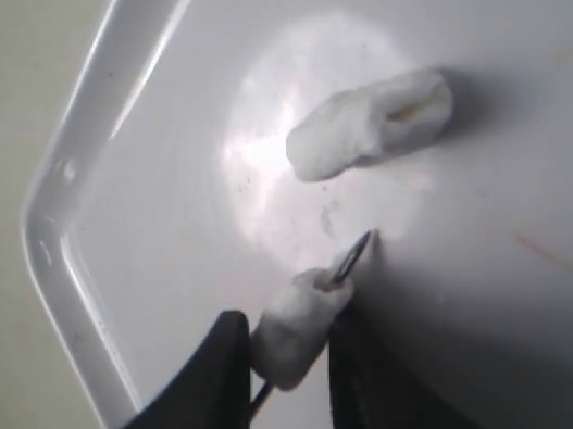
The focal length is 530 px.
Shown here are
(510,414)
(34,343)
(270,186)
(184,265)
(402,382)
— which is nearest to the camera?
(402,382)

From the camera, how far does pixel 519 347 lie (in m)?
0.102

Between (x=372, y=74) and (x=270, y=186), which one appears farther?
(x=270, y=186)

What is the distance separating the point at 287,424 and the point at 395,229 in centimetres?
7.0

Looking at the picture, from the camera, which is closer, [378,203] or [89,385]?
[378,203]

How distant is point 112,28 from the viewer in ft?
0.520

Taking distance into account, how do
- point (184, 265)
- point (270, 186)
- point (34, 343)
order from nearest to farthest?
point (270, 186) < point (184, 265) < point (34, 343)

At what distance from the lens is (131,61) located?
162 mm

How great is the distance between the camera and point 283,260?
5.42 inches

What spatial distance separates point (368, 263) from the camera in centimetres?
12.0

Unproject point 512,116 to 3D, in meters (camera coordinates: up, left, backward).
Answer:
(0.017, -0.039, -0.093)

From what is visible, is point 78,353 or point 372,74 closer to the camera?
point 372,74

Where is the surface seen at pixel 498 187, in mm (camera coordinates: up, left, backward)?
(5, -38, -98)

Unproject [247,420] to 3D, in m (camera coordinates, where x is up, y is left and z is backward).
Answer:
(-0.042, 0.008, -0.109)

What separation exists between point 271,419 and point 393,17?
11.2 centimetres

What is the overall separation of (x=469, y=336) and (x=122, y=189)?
122 millimetres

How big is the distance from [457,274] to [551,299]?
17mm

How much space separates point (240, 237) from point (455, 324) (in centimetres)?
6.2

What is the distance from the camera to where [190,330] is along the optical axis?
17.2 cm

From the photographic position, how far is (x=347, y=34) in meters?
0.111

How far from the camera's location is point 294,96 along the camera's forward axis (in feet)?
0.406

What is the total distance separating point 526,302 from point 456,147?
0.031m

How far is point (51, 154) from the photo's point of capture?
19.9 cm
